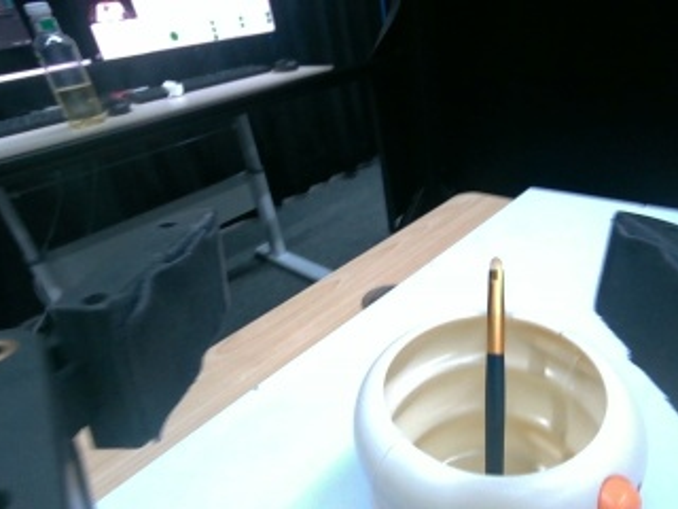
Range to the pencil at 494,367?
[A] 0.2 m
[B] 0.3 m
[C] 0.1 m
Answer:
[A]
Range to pixel 58,128?
[A] 1.8 m
[B] 1.1 m
Answer:
[B]
Range to pixel 598,164?
[A] 1.4 m
[B] 0.5 m
[C] 0.9 m
Answer:
[C]
Range to pixel 429,32?
[A] 0.4 m
[B] 1.2 m
[C] 0.7 m
Answer:
[B]
Range to pixel 365,198?
[A] 0.3 m
[B] 2.4 m
[C] 0.6 m
[D] 1.2 m
Answer:
[B]
Range to pixel 189,34?
[A] 3.4 m
[B] 2.2 m
[C] 1.5 m
Answer:
[C]
